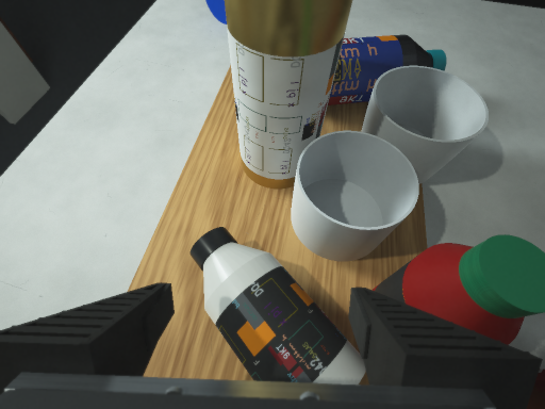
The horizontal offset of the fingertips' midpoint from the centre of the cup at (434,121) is 20cm.
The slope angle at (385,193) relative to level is 89°.
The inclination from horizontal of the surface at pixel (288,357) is 15°.
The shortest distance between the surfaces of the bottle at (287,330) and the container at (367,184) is 3cm.
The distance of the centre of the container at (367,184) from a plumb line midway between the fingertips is 11cm.
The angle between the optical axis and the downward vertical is 30°.
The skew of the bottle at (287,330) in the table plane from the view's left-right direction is 50°.
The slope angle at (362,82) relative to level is 73°.
